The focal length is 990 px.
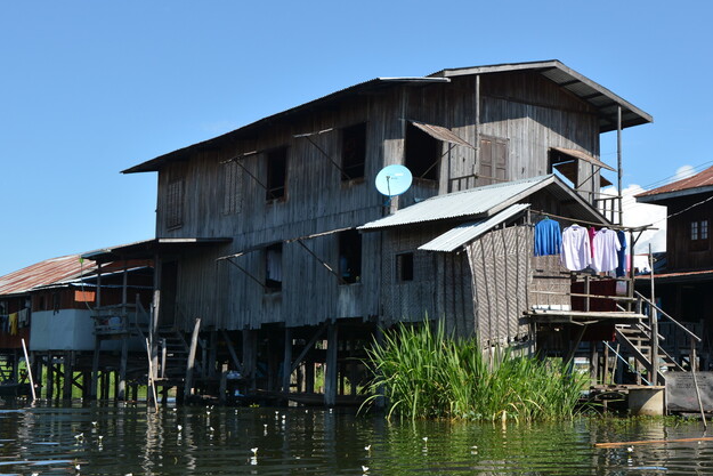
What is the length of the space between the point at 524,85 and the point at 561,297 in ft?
22.9

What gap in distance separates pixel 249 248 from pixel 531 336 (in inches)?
387

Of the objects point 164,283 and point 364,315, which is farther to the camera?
point 164,283

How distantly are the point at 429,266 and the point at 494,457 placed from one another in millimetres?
9781

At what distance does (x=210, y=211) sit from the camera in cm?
3138

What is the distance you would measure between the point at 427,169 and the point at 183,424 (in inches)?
380

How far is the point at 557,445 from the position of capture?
47.5ft

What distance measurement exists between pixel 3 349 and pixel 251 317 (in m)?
19.5

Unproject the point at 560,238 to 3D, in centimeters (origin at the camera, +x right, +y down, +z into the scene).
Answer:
(444, 0, 2128)

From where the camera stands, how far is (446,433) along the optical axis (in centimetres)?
1659

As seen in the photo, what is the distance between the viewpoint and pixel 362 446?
571 inches

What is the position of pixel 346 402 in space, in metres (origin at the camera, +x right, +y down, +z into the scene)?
(-0.26, 4.17, 25.05)

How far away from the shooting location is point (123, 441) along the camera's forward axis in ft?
51.8

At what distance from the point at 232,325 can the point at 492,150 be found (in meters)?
9.53

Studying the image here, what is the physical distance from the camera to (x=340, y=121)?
85.1 feet

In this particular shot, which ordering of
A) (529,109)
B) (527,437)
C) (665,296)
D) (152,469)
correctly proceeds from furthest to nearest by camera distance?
(665,296) > (529,109) > (527,437) > (152,469)

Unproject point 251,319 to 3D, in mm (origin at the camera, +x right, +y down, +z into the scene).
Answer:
(-3013, 2330, 28524)

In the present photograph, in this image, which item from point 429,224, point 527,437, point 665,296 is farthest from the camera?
point 665,296

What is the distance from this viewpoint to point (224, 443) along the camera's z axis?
606 inches

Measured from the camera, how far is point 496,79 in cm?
2594

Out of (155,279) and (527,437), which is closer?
(527,437)

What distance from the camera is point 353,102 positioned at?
25535 mm

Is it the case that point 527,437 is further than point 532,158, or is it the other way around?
point 532,158
